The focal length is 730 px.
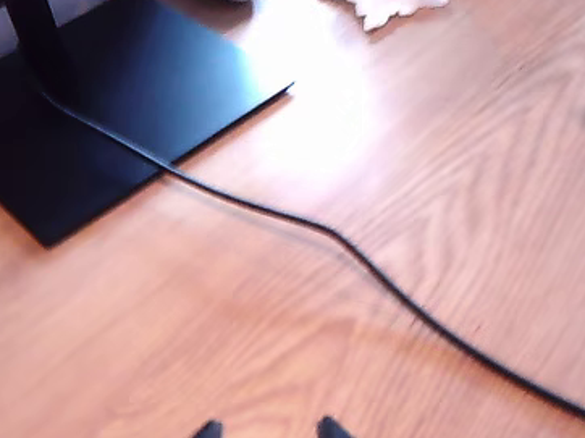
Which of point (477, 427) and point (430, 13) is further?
point (430, 13)

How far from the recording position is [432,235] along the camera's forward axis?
1.177 ft

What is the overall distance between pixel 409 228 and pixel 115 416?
16.6 cm

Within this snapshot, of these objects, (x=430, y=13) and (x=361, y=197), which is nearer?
(x=361, y=197)

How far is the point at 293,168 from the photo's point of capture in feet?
1.330

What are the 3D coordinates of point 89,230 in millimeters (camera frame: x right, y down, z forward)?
(-108, 6, 386)

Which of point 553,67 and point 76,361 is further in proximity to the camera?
point 553,67

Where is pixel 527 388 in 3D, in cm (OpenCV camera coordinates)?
(9.3, 6.8, 29.1)

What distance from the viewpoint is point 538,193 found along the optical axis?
14.64 inches

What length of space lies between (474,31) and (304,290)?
0.232 m

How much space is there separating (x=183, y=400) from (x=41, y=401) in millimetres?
64

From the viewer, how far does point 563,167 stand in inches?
15.11

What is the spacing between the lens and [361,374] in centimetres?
30.5

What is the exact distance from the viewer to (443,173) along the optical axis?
15.36 inches

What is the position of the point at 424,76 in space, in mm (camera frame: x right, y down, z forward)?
(78, -84, 454)

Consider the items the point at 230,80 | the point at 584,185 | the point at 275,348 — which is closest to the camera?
the point at 275,348

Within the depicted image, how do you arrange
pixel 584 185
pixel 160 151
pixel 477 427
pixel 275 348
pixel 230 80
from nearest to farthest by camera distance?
pixel 477 427, pixel 275 348, pixel 584 185, pixel 160 151, pixel 230 80

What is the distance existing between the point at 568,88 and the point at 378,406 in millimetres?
234

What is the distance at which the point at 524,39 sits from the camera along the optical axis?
469 millimetres

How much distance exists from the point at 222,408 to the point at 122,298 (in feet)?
0.275

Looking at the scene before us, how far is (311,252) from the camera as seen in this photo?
35.9 cm

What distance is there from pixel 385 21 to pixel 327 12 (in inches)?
1.77

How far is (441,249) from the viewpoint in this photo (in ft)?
1.154
